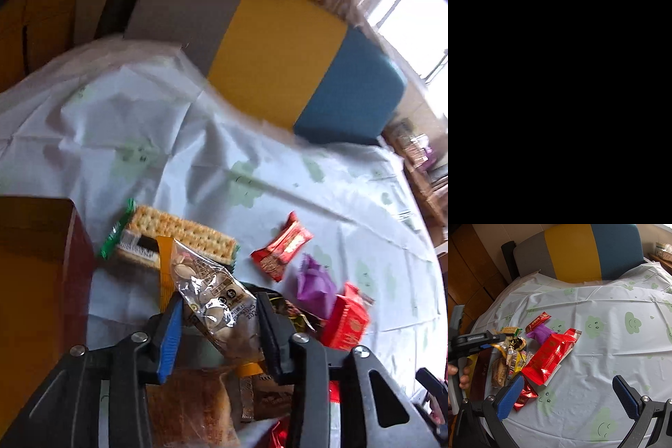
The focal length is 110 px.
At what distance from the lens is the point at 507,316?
400 millimetres

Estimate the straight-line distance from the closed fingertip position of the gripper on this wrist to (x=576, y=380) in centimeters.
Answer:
6.7

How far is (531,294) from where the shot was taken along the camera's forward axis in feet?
1.42

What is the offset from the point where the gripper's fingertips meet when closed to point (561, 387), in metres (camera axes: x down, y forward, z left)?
(0.048, 0.054, 0.008)

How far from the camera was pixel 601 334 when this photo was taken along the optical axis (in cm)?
21.8

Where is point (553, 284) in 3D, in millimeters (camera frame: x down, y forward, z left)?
(-358, 678, 50)

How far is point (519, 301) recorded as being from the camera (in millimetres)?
438

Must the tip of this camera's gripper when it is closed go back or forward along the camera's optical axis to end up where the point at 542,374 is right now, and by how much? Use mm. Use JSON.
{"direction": "forward", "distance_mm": 54}

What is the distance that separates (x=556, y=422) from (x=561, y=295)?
355 mm

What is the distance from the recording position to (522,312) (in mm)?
372

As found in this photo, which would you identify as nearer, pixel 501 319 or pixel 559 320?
pixel 559 320

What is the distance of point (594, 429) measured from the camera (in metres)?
0.12

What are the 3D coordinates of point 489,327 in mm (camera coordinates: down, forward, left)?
(-50, 433, 344)

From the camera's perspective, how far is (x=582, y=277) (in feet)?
2.46

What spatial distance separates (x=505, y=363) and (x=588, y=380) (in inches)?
7.67

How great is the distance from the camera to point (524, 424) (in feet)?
0.49

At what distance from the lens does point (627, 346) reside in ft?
0.60

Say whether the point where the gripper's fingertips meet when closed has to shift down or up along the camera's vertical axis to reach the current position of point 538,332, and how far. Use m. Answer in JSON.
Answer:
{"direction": "up", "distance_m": 0.053}

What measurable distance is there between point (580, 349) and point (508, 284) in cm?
157.4

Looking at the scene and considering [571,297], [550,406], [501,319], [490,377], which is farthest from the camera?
[501,319]

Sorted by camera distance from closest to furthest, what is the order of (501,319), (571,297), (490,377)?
(490,377) → (571,297) → (501,319)

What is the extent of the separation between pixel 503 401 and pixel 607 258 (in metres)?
0.89

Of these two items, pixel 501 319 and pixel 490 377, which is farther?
pixel 501 319

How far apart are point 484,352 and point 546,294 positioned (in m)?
0.30

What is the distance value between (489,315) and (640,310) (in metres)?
0.69

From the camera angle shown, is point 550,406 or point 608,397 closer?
point 608,397

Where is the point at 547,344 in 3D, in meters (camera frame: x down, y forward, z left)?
(0.017, 0.210, 0.025)
